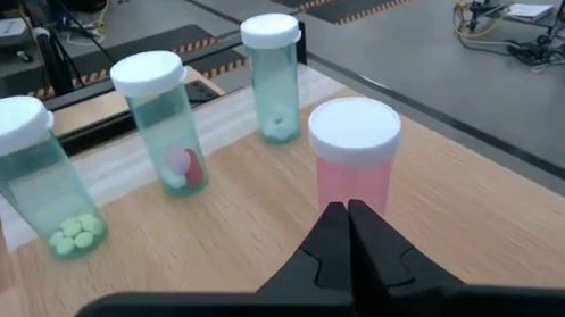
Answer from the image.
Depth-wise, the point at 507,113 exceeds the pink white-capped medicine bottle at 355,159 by 1.72 metres.
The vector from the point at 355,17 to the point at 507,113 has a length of 1.58 metres.
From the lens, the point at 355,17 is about 2.97 metres away.
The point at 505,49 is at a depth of 2.36 metres.
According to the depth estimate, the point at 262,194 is 0.17 metres from the camera.
